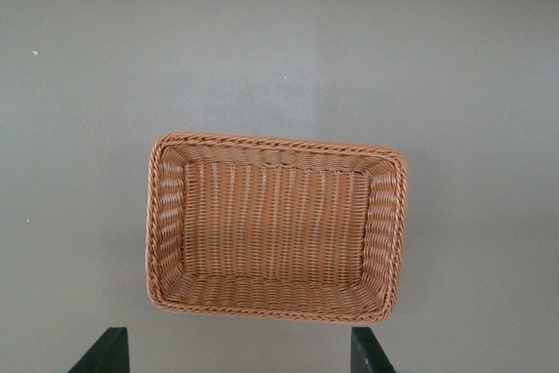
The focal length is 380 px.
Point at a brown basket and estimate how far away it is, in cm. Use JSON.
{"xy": [266, 227], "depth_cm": 56.3}
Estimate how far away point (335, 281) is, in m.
0.572
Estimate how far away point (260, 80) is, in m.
0.546
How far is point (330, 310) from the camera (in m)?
0.520
